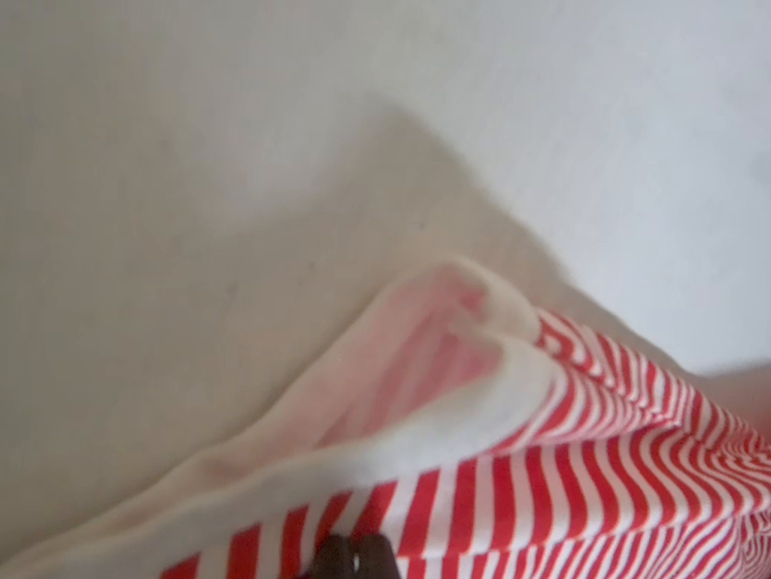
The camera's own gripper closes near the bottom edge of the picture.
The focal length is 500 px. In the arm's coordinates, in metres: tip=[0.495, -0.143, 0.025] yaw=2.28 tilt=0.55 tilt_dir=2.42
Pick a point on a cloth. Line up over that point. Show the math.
Cloth: at (471, 468)
Spot straight below the gripper: (350, 552)
Gap right in the picture ~ 0.027 m
Gap up in the picture ~ 0.010 m
Picture right, in the arm's axes = (cos(yaw), sin(yaw)) = (cos(2.28), sin(2.28)) = (-0.651, 0.759)
Picture up, in the arm's axes = (-sin(yaw), cos(yaw)) = (-0.759, -0.651)
Move = gap right * picture right + gap up * picture up = 0.027 * (-0.651, 0.759) + 0.010 * (-0.759, -0.651) = (-0.025, 0.014) m
New position = tip + move = (0.495, -0.143) + (-0.025, 0.014) = (0.470, -0.129) m
Distance to move = sqrt((-0.025)**2 + 0.014**2) = 0.029 m
Lined up already (within 0.02 m)? 0.029 >= 0.02, so no
